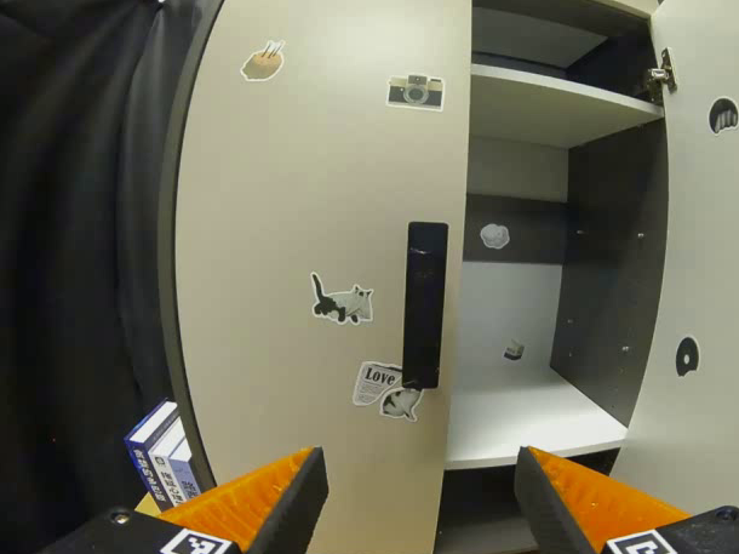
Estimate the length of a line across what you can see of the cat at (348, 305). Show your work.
True size ≈ 4.8 cm
Opposite edges: (314, 295), (372, 312)
Size in pixels = √((372 − 314)² + (312 − 295)²) = 60 px
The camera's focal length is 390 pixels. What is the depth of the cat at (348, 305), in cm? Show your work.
Distance = focal length × true size ÷ size in pixels = 390 × 4.8 ÷ 60 = 31.2 cm
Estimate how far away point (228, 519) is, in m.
0.080
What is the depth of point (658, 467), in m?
0.322
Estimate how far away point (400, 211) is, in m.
0.290
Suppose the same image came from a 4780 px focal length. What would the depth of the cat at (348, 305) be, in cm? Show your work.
Distance = focal length × true size ÷ size in pixels = 4780 × 4.8 ÷ 60 = 382.4 cm
